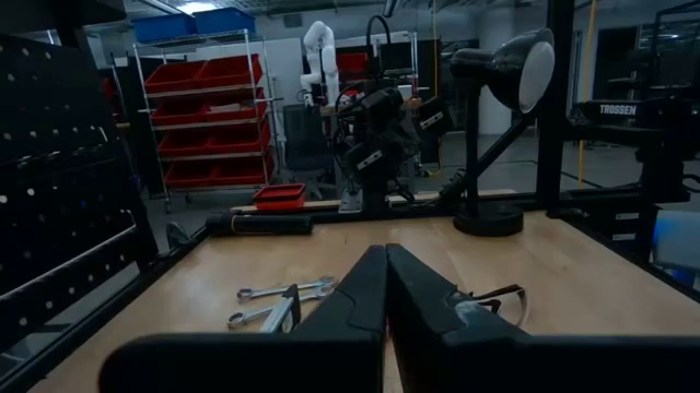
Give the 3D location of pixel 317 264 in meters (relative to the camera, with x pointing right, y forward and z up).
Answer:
(-0.057, 0.579, -0.106)

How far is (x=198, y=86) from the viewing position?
3.456 metres

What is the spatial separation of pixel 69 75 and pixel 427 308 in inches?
24.04

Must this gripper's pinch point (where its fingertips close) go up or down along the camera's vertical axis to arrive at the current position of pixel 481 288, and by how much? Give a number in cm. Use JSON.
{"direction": "down", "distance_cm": 9.9}

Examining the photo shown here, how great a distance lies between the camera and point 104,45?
3.792m

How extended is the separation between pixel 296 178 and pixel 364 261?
3895mm

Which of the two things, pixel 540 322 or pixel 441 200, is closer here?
pixel 540 322

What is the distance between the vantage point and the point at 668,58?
369.8 centimetres

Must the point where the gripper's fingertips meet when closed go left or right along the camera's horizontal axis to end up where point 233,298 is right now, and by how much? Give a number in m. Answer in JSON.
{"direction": "left", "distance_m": 0.178}

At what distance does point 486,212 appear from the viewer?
67.5cm

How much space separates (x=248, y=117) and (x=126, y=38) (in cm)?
169.7

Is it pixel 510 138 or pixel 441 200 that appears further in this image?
pixel 441 200

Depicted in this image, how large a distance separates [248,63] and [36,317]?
3.426 meters

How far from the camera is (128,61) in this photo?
3.594 metres

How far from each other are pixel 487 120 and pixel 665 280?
14.030ft

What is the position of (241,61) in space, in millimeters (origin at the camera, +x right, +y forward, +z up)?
(-1088, 3445, 1354)

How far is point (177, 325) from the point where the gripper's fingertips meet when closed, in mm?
429

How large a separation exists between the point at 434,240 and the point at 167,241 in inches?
20.47

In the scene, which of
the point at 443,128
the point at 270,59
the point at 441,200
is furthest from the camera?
the point at 270,59

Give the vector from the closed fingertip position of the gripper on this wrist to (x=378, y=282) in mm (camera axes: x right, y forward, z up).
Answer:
(-4, -32, 1)

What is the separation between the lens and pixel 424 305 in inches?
2.68

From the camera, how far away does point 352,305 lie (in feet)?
0.219

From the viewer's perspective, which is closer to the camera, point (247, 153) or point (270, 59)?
point (247, 153)

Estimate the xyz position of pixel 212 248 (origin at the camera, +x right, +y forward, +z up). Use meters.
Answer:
(-0.271, 0.686, -0.094)

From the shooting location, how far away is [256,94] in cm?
352.1

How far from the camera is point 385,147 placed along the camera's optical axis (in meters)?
0.612

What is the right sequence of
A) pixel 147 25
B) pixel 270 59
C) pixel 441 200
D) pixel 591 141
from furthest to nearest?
pixel 270 59
pixel 147 25
pixel 591 141
pixel 441 200
